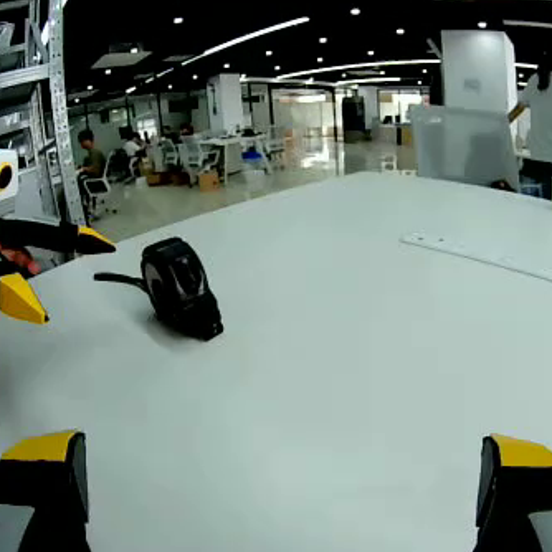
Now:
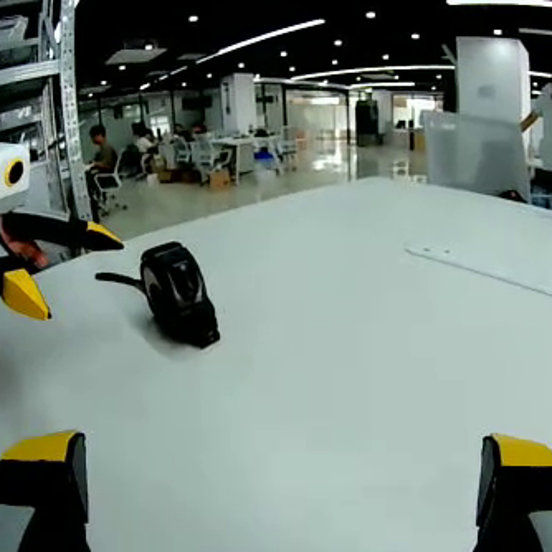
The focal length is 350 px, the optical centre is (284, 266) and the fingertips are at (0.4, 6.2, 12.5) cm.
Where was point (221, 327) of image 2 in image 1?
[223, 320]
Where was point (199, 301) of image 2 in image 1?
[201, 294]
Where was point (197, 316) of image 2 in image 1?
[200, 309]
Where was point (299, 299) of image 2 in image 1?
[299, 291]
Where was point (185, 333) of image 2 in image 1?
[189, 326]
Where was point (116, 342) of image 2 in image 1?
[116, 341]
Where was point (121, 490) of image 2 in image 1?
[123, 489]
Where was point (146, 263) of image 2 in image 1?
[147, 259]
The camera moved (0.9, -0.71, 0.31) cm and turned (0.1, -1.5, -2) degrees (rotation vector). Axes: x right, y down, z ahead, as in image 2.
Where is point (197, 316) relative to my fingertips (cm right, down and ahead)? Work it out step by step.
In image 1: (200, 309)
Lens distortion: small
Without the rotation = (200, 309) rotated by (-0.1, 1.5, 2) degrees = (208, 307)
Disparity in x = 208 − 197 = 11 px
Pixels from centre = 208 − 284 = -76 px
Depth = (focal length × move right − pixels from centre × move ahead) / disparity = (350 × 0.9 − (-76) × 0.31) / 11 = (315 − (-23.56)) / 11 = 338.56 / 11 = 30.8 cm
Right of the camera ≈ -7.9 cm
Down from the camera ≈ 4.6 cm
Offset = (right, down, depth) − fingertips = (-7.9, 4.6, 30.8) − (0.4, 6.2, 12.5) = (-8.3, -1.6, 18.3) cm
If I closed now, would that point be between the fingertips? no
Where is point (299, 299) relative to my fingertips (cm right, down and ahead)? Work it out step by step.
In image 1: (299, 291)
Lens distortion: small
Without the rotation = (299, 291) rotated by (-0.1, 1.5, 2) degrees = (307, 292)
Disparity in x = 307 − 299 = 8 px, too small to triangulate
Depth by eye ≈ 38.8 cm
Right of the camera = (x − centre x) × depth / focal length = (299 − 284) × 38.8 / 350 = 1.7 cm
Down from the camera = (y − centre y) × depth / focal length = (299 − 266) × 38.8 / 350 = 3.7 cm
Offset = (right, down, depth) − fingertips = (1.7, 3.7, 38.8) − (0.4, 6.2, 12.5) = (1.3, -2.5, 26.3) cm
If I closed now, would that point be between the fingertips? no
